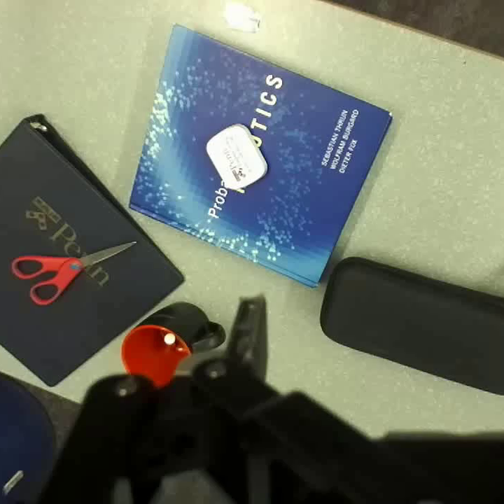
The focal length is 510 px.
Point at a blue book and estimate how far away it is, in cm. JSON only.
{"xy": [302, 179], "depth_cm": 54.0}
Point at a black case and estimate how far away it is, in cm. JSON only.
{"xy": [431, 326], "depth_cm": 54.9}
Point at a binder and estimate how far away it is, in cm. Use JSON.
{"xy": [61, 333], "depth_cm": 70.0}
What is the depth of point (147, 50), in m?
0.56
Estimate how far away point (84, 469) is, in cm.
8.6
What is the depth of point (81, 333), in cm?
69.5
